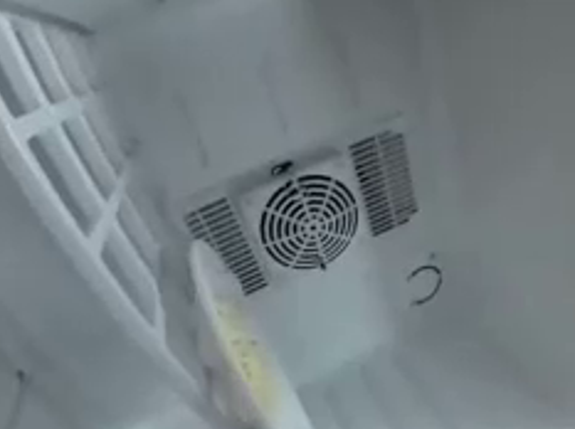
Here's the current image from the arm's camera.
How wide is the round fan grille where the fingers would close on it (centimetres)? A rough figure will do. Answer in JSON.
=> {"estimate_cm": 8}
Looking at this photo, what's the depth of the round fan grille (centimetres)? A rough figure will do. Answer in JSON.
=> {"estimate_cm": 29}
